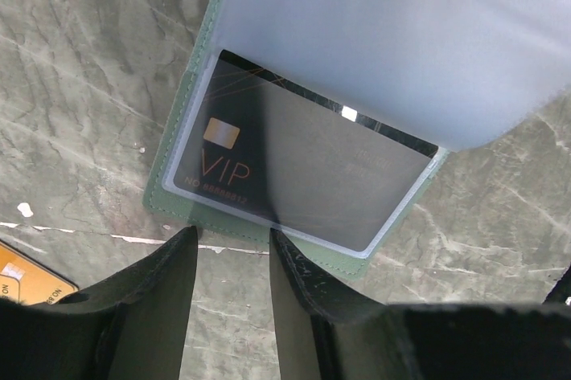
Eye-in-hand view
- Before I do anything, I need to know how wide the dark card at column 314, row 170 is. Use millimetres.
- 53 mm, roughly.
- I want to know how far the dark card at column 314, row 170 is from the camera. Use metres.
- That's 0.132 m.
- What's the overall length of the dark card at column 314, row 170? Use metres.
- Roughly 0.086 m.
